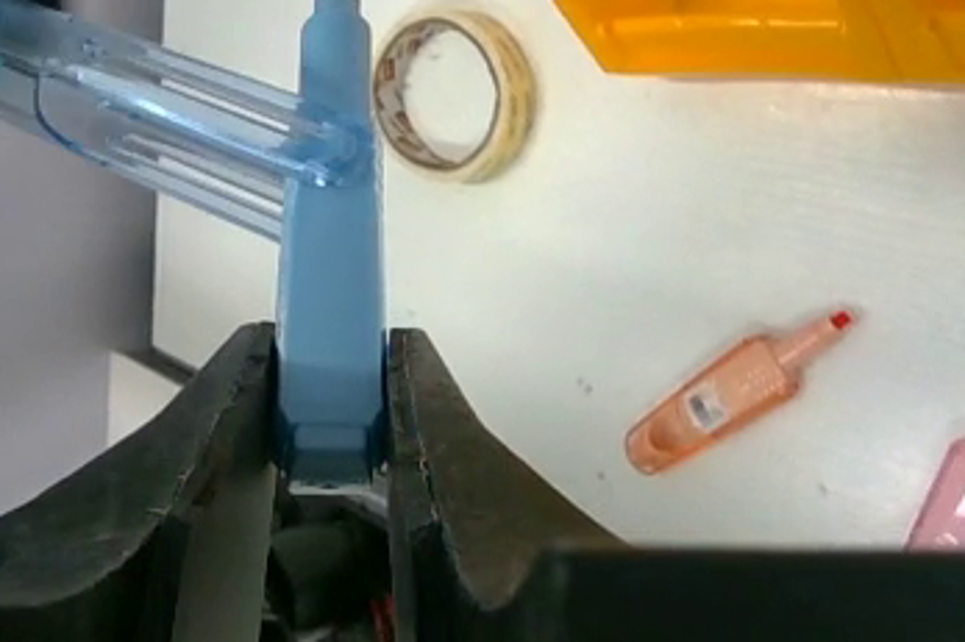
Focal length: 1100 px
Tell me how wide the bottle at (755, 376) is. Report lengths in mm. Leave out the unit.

26

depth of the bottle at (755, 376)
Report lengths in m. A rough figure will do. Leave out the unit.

0.41

